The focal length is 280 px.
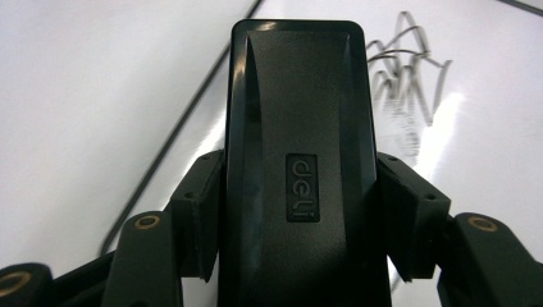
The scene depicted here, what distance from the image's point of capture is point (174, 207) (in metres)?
0.07

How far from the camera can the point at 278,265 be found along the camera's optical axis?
0.237ft

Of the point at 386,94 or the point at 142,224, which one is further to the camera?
the point at 386,94

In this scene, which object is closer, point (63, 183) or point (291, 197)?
point (291, 197)

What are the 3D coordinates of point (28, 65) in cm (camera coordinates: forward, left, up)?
(13.9, 12.2, 4.4)

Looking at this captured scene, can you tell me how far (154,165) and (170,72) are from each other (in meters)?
0.05

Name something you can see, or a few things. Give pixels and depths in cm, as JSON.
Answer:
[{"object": "black eraser", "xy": [301, 166], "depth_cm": 7.9}]

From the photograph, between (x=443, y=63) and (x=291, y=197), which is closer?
(x=291, y=197)

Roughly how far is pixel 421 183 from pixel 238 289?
5.4 centimetres

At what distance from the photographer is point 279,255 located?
2.86 inches

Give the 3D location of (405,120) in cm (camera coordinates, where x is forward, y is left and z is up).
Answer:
(12.6, -6.1, 1.5)

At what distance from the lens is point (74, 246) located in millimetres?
116

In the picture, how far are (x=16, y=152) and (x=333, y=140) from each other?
143mm

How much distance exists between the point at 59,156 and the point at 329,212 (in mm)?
124

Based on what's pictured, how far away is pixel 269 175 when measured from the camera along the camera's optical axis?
0.257 ft

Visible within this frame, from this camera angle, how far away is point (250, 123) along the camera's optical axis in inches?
3.23

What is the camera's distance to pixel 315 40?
90 millimetres

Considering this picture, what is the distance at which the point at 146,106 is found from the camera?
13.3 cm
